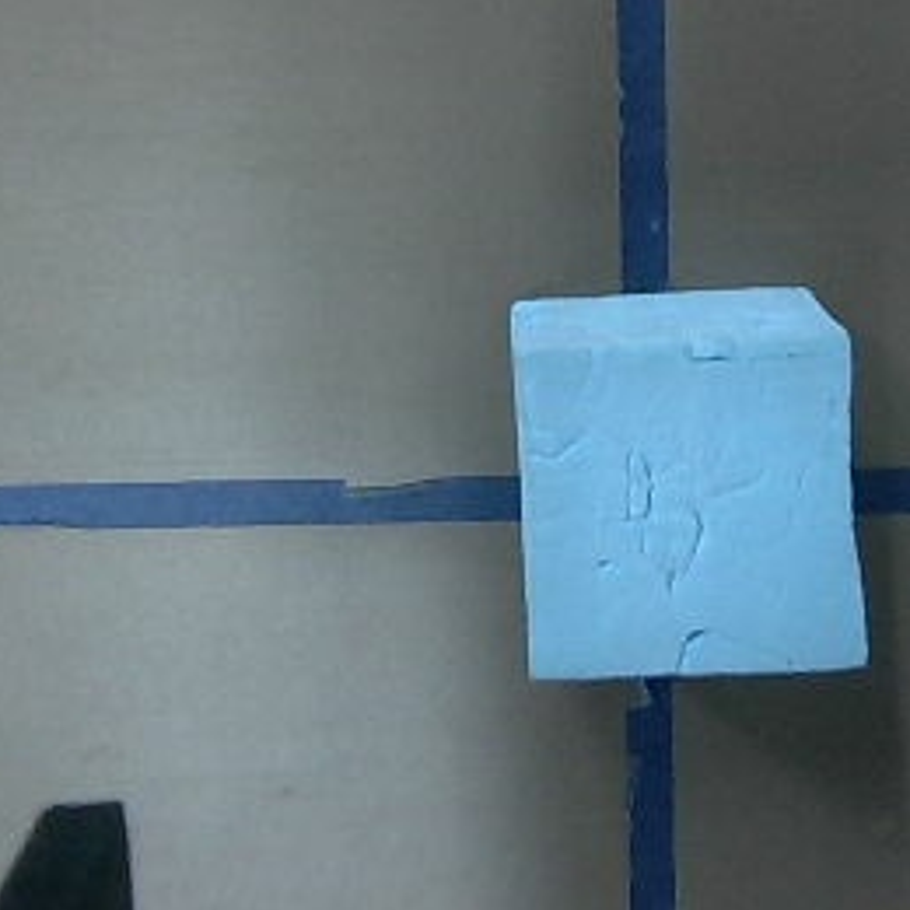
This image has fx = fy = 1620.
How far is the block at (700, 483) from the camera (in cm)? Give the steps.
True span ≈ 5.5 cm
Endpoints: (523, 493), (848, 476)
Apparent span = √((848 - 523)² + (493 - 476)²) = 325 px
Distance = focal length · true span / apparent span = 1620 · 5.5 / 325 = 27.4 cm
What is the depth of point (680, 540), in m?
0.274
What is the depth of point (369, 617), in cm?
32.9
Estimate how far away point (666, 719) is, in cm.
32.8
